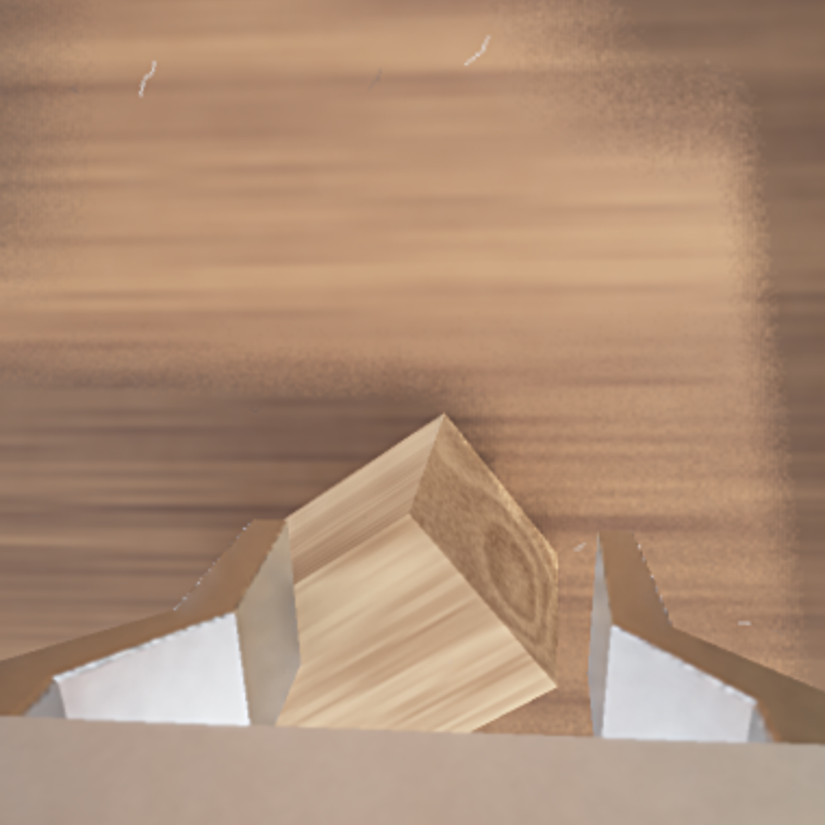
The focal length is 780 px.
> What forward advance puts the fingertips level with the surface at (676, 385)?
It's 1.2 in.
> sideways and vertical correction to aim the gripper at the surface at (680, 300)?
Move 1.3 in to the right and 1.3 in up to align with the surface at (680, 300).
> Up or down relative to the camera picture to get the arm pointing at the surface at (676, 385)?
Up.
> how far forward along the tool axis is the surface at (680, 300) relative to the finger tips
1.2 in forward.
> Q: lateral offset of the surface at (676, 385) from the end effector's fingertips.
About 1.4 in to the right.
